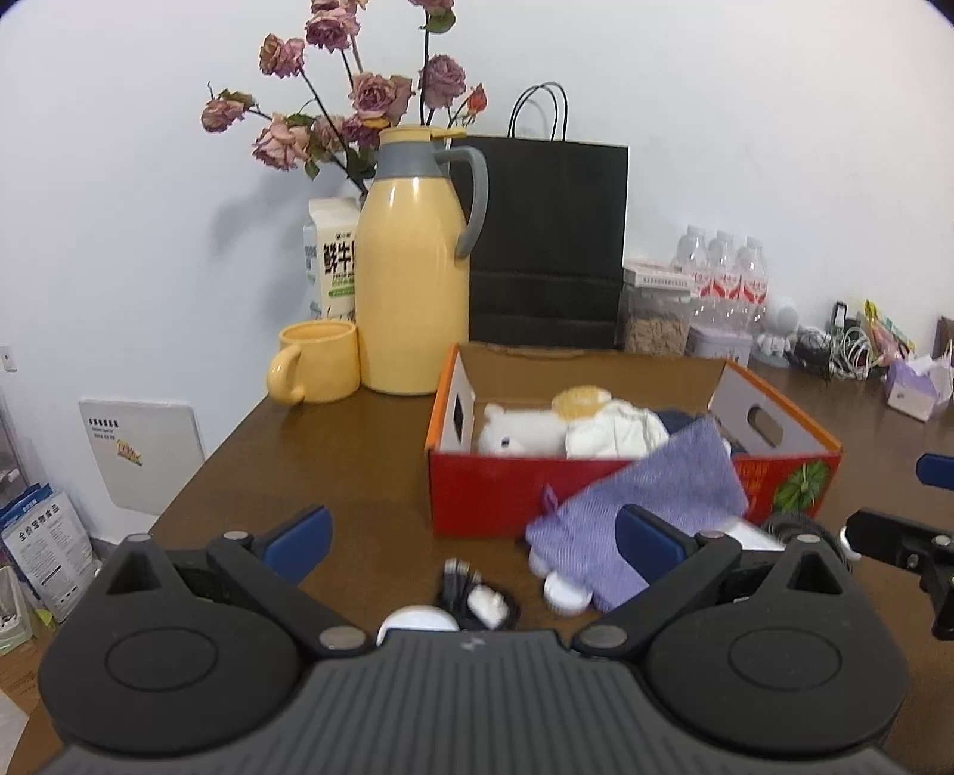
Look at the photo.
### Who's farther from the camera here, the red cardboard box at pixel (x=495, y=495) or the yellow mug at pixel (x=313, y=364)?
yellow mug

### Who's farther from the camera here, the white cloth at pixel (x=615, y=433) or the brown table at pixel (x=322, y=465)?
brown table

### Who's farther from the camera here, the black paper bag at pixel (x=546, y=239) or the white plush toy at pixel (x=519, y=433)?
black paper bag

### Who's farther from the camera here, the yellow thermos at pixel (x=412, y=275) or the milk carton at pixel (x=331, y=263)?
milk carton

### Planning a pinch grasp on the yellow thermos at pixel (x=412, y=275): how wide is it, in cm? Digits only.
13.2

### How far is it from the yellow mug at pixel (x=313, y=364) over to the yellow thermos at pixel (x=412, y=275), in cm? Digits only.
14.8

